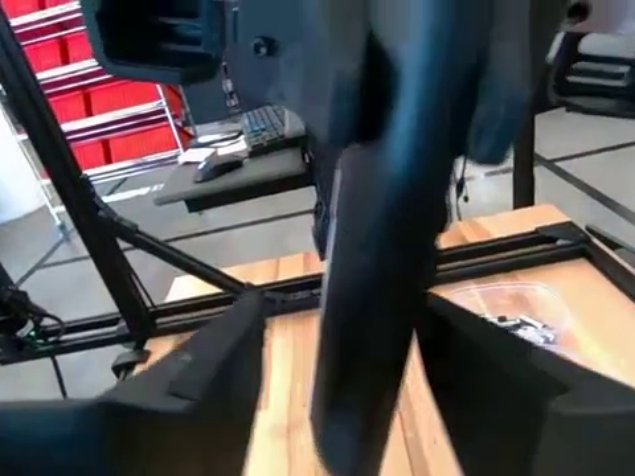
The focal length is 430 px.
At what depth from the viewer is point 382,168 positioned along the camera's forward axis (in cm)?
8.4

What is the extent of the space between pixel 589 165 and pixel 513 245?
225.2 centimetres

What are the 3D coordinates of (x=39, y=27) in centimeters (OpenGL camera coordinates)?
(-183.4, 138.9, -272.9)

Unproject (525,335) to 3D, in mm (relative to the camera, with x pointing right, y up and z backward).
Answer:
(264, -123, -548)

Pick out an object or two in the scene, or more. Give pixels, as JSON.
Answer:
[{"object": "tub", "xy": [519, 324]}, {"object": "dark upright bar", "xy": [368, 304]}]

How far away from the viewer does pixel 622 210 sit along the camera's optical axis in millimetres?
2070

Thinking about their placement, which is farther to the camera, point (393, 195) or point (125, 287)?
point (125, 287)

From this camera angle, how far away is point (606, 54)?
0.507 ft

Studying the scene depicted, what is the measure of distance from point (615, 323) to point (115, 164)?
326.2cm

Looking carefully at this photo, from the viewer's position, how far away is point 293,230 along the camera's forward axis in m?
2.614

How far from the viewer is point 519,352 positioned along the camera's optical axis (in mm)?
72

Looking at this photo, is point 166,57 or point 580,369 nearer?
point 580,369

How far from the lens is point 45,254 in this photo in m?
3.123

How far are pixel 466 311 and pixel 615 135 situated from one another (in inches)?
134.60

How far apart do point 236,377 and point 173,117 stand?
327.1cm

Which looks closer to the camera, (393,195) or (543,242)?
(393,195)

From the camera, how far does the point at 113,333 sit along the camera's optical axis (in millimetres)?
726

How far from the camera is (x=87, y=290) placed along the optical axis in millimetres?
2513
